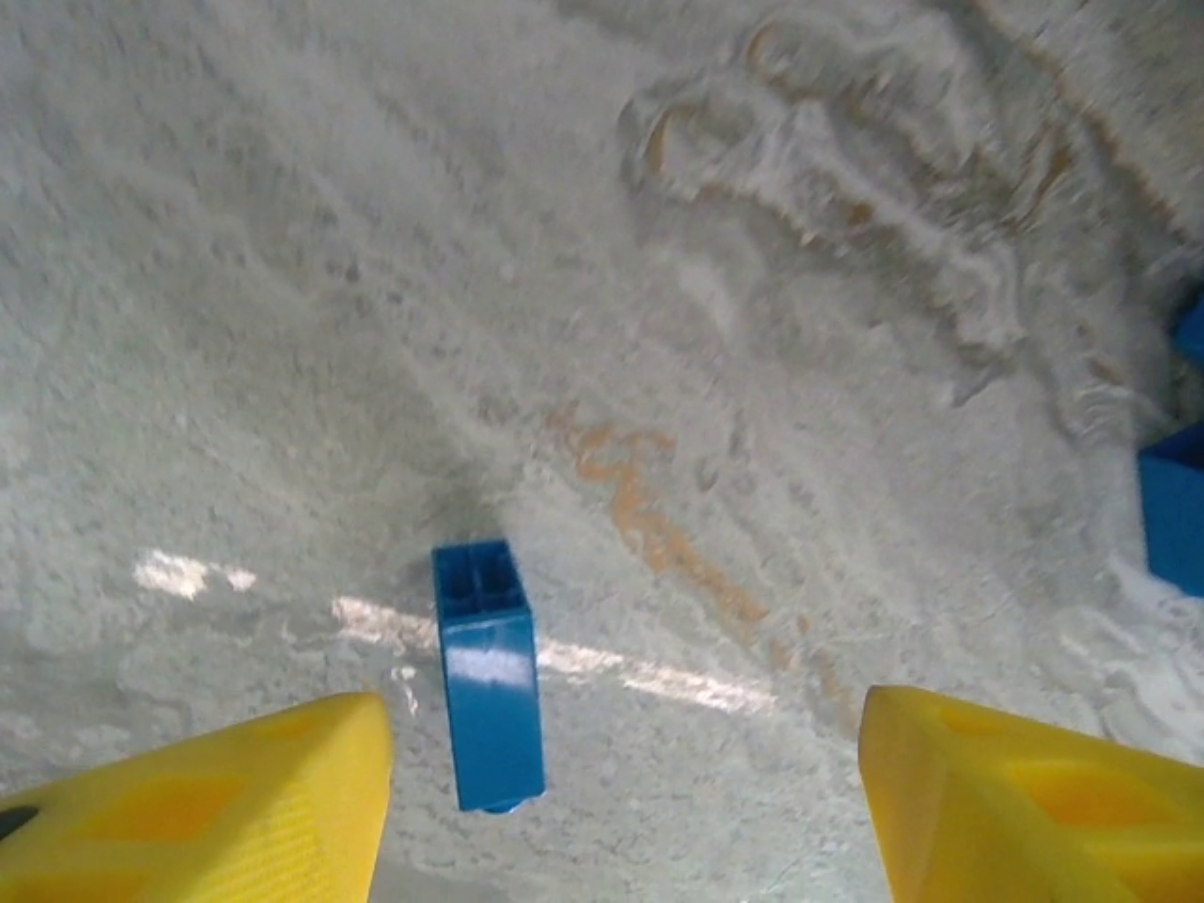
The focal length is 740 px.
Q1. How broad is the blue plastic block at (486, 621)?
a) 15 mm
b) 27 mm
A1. a) 15 mm

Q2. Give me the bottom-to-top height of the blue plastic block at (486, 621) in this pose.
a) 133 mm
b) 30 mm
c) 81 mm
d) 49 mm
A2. b) 30 mm

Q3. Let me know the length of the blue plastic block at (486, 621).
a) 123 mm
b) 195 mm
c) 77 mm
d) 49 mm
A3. d) 49 mm

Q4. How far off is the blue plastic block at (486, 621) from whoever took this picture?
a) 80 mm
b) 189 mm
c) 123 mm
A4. c) 123 mm

